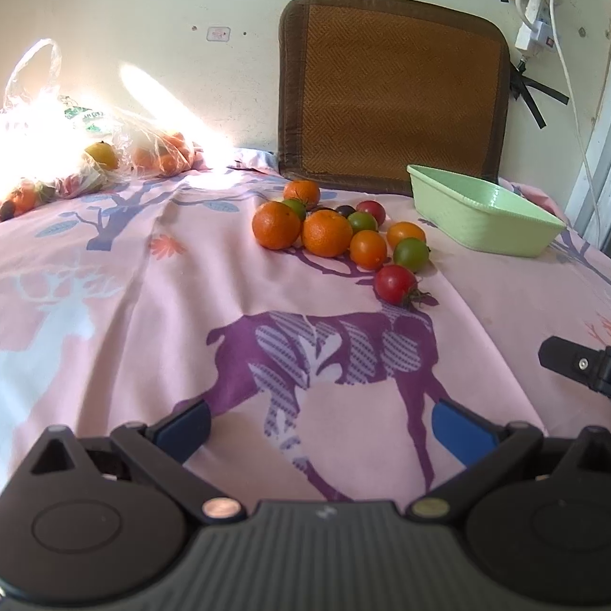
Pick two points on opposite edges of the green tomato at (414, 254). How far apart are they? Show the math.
True size ≈ 2.8 cm
Edges: (396, 246), (427, 261)
Size in the image = sqrt((427 - 396)^2 + (261 - 246)^2) = 34 px
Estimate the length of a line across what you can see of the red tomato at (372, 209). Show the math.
True size ≈ 2.8 cm
Edges: (361, 202), (385, 218)
Size in the image = sqrt((385 - 361)^2 + (218 - 202)^2) = 29 px
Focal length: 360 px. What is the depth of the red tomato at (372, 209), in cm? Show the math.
Distance = focal length * true size / size in the image = 360 * 2.8 / 29 = 34.8 cm
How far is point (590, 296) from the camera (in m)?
0.32
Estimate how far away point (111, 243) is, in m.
0.24
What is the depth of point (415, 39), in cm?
39.7
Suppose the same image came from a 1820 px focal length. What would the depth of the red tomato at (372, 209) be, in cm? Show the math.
Distance = focal length * true size / size in the image = 1820 * 2.8 / 29 = 175.7 cm
